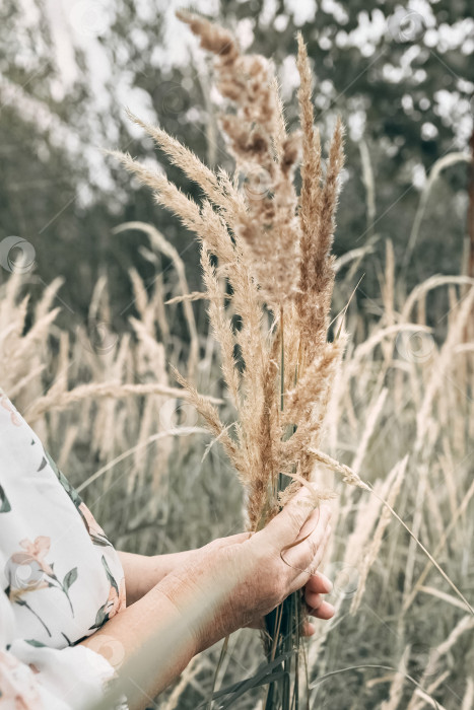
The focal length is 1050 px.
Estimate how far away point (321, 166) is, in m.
0.951
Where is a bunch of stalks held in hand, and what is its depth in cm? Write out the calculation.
Pixel: (264, 291)
Edge pixels: (228, 32), (289, 707)
Apparent size = sqrt((289 - 228)**2 + (707 - 32)**2) = 678 px
True size ~ 62.0 cm
Depth = focal length * true size / apparent size = 1050 * 62.0 / 678 = 96.0 cm
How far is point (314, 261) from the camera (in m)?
0.954
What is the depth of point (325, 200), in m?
0.940
